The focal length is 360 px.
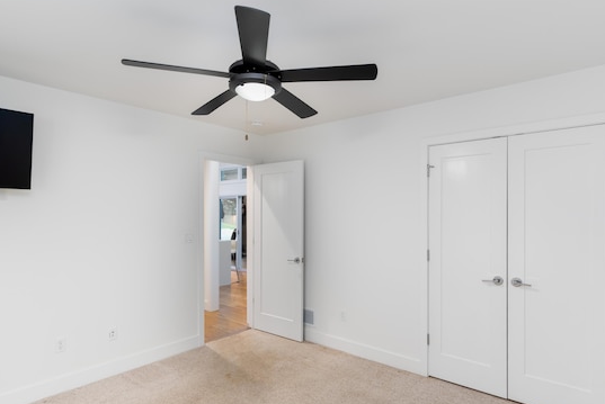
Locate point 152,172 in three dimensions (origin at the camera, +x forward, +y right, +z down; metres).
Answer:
(3.67, -1.53, -0.30)

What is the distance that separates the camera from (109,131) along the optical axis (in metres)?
3.37

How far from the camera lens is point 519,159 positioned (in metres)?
2.94

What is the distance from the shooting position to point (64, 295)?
304 cm

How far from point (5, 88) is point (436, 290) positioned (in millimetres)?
3954

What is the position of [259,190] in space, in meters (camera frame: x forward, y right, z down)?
(4.69, -0.56, -0.14)

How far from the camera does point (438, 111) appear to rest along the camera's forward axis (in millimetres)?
3371

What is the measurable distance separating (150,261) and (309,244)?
176cm

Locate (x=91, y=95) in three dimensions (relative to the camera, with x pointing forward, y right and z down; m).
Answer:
(3.20, -1.87, -0.95)

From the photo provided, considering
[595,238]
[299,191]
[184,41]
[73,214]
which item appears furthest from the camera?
[299,191]

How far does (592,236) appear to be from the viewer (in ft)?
8.70

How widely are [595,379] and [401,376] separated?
143 centimetres

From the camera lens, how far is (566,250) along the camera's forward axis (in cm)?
275

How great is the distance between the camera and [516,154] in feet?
9.68

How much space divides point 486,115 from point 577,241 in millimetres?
1198

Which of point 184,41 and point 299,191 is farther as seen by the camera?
point 299,191

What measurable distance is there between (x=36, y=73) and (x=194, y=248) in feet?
6.95

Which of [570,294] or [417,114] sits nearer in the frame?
[570,294]

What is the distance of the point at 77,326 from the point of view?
10.2 ft

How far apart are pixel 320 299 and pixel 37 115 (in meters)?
3.25

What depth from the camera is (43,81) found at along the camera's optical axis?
113 inches

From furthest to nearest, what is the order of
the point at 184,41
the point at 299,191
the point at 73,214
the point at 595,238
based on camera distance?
1. the point at 299,191
2. the point at 73,214
3. the point at 595,238
4. the point at 184,41

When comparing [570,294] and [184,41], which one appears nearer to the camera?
[184,41]
